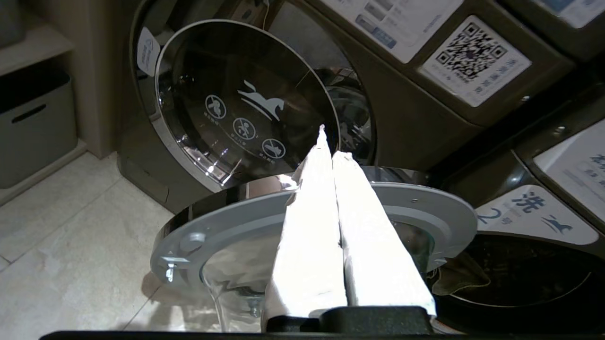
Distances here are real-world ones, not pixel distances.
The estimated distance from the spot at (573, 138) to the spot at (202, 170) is 0.74 metres.
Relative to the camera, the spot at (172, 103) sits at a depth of 0.68 metres.
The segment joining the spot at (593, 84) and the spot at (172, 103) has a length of 0.72 metres.
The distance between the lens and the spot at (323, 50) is 0.47 metres.
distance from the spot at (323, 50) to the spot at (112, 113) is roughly 0.63 metres
